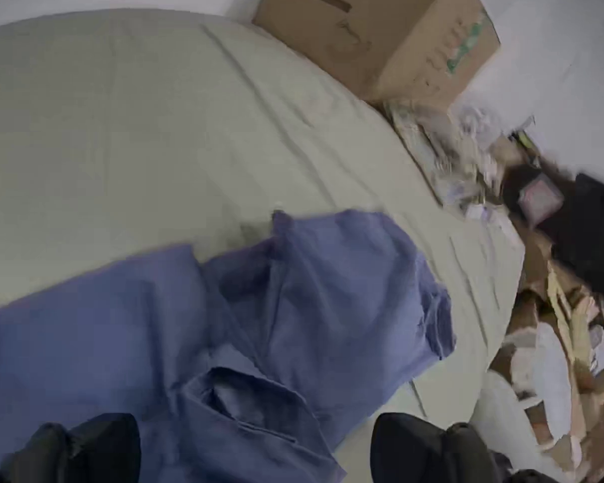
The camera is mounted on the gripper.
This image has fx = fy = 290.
what depth is pixel x=405, y=472 at
(in mm) Reply in plain English.
=> The image puts pixel x=405, y=472 at a depth of 66 mm.
how far pixel x=370, y=95 from pixel x=405, y=472
(in mm) Reply in plain English.
=> From pixel x=370, y=95 to pixel x=405, y=472 it is 809 mm.
am i right that pixel x=310, y=436 is further from camera than pixel x=370, y=95
Yes or no?
=> No
Which has the larger depth value, pixel x=205, y=250 or pixel x=500, y=206? Reply in plain English.
=> Out of pixel x=205, y=250 and pixel x=500, y=206, the one further from the camera is pixel x=500, y=206.
Estimate depth: pixel x=403, y=210. (in mm) Reply in plain English.
=> The depth at pixel x=403, y=210 is 401 mm.
Estimate how far from the lens pixel x=44, y=383 is. (in mm) Reply in plain English.
=> Pixel x=44, y=383 lies at roughly 86 mm from the camera.
Between pixel x=310, y=436 and pixel x=403, y=210, what's the distance in mm? Reply in plain English.
=> The direct distance between pixel x=310, y=436 and pixel x=403, y=210 works out to 342 mm.
How far is pixel x=205, y=250 located from pixel x=44, y=383 in mm? Reply in plain English.
=> The direct distance between pixel x=205, y=250 and pixel x=44, y=383 works out to 137 mm.
